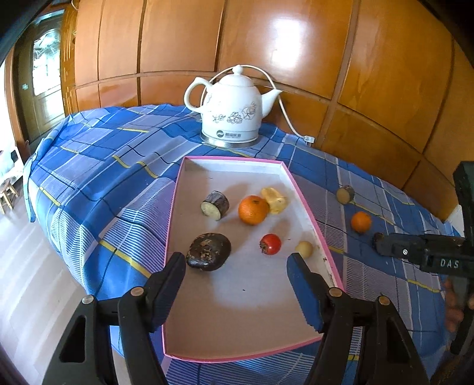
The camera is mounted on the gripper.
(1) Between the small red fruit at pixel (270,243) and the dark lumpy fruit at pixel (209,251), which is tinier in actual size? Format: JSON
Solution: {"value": "small red fruit"}
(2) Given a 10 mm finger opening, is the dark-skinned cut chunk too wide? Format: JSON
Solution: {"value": true}
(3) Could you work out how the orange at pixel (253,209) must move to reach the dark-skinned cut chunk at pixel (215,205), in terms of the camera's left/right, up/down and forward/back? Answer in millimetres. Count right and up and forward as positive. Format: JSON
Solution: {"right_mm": -48, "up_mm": 6, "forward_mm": 0}
